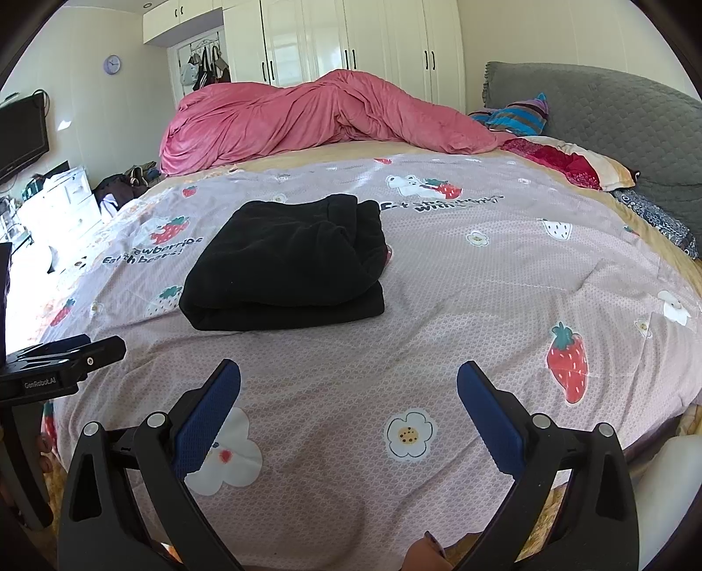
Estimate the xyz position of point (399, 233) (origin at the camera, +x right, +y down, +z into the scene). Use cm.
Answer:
(6.9, -7.6, 36.5)

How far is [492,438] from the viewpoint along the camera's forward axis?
71 millimetres

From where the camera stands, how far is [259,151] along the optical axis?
1.074 metres

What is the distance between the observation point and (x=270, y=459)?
0.471 ft

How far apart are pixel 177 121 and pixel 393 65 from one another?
2093 millimetres

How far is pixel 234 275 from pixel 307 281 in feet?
0.228

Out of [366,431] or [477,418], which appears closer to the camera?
[477,418]

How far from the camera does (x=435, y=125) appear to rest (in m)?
0.877

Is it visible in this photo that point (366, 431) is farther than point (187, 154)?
No

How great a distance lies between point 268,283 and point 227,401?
140mm

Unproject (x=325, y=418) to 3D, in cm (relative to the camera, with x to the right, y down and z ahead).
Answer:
(-1.6, 8.6, 16.5)

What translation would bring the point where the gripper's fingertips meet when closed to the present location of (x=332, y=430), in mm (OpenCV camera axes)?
(-12, 56, 30)

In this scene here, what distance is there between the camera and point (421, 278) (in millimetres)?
281

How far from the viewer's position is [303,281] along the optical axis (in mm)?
221

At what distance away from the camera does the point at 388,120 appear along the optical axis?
3.509ft

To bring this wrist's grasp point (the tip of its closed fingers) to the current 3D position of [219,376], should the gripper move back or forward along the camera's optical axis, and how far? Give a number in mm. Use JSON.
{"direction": "back", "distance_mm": 39}

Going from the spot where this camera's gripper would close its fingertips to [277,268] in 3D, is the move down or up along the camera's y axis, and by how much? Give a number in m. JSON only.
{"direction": "up", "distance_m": 0.054}

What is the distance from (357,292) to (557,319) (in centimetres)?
19.6

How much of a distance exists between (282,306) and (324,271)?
0.170ft

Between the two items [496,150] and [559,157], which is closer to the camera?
[559,157]

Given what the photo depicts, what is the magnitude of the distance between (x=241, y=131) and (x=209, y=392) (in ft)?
4.155

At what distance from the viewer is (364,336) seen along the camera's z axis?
8.79 inches

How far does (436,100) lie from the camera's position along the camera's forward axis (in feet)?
7.231

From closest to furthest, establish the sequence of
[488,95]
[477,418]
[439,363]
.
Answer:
[477,418]
[439,363]
[488,95]

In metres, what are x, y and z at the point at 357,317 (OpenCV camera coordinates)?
(0.008, 0.025, 0.237)

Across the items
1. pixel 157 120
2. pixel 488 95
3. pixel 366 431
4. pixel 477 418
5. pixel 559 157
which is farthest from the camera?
pixel 157 120

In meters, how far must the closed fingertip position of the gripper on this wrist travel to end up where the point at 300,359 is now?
0.091
